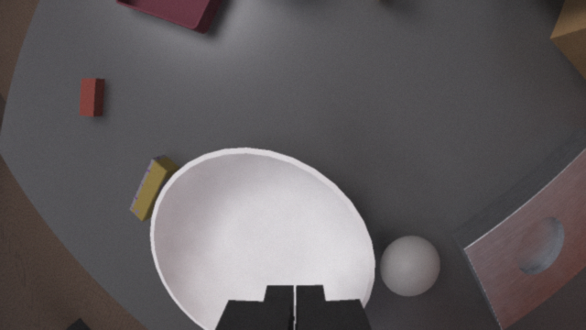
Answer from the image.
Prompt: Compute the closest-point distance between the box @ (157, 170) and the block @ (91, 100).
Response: 7.5 centimeters

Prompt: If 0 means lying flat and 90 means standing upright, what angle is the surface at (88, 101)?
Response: 0°

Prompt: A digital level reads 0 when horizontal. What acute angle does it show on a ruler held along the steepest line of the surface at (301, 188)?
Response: 40°

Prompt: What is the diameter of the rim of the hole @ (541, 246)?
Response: 4.3 centimeters

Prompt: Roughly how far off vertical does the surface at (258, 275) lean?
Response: 90°

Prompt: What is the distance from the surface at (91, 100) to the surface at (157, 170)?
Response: 9.4 centimeters

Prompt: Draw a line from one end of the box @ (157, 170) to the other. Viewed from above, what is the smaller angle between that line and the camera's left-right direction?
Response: 54°

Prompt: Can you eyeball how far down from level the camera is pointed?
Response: 75°

